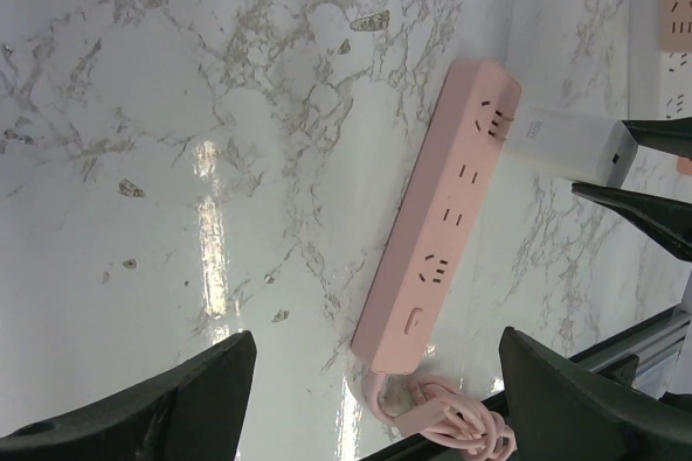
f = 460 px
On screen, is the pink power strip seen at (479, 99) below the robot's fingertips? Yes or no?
No
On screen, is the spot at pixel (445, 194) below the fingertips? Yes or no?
No
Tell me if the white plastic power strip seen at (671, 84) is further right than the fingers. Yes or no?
Yes
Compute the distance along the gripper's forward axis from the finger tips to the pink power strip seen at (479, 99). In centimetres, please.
17.3
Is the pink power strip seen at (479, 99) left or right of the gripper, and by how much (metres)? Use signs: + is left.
-0.060
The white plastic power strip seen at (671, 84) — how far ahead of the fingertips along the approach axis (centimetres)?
30.5
